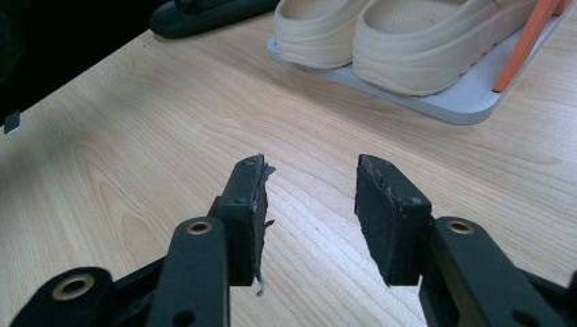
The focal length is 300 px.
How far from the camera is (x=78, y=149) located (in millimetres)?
333

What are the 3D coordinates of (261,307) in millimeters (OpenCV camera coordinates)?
(-16, 88, 179)

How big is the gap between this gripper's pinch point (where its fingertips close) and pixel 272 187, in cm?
12.1

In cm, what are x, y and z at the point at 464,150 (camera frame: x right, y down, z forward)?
(12.5, -0.9, 20.8)

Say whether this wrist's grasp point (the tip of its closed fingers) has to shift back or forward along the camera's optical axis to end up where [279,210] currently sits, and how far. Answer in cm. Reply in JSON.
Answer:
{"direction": "forward", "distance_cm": 10.5}

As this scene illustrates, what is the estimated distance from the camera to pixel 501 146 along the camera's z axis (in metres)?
0.203

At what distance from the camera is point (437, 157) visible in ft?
0.690

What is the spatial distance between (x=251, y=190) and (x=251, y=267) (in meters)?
0.020

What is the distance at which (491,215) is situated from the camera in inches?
6.97

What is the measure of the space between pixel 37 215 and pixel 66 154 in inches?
3.12

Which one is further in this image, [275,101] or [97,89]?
[97,89]

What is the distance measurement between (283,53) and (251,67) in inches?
2.80

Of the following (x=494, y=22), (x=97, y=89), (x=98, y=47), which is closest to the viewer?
(x=494, y=22)

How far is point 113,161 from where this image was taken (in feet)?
0.993

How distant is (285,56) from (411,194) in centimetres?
23.9

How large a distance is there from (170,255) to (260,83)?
0.278 metres

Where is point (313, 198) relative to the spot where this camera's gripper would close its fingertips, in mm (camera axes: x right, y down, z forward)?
(10, 19, 104)

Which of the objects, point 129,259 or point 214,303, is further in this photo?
point 129,259

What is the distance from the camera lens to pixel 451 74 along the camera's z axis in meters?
0.220

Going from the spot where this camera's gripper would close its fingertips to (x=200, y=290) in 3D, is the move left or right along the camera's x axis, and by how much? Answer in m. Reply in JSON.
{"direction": "left", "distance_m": 0.024}

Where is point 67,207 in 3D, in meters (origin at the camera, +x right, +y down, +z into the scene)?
(-0.209, 0.042, 0.279)

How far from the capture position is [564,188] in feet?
0.578

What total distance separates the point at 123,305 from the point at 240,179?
41 mm

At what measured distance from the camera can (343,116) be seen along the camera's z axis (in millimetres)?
258

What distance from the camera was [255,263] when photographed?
0.077m

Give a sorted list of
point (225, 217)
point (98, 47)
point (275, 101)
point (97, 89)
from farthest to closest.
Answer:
point (98, 47) → point (97, 89) → point (275, 101) → point (225, 217)

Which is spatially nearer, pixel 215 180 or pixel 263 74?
pixel 215 180
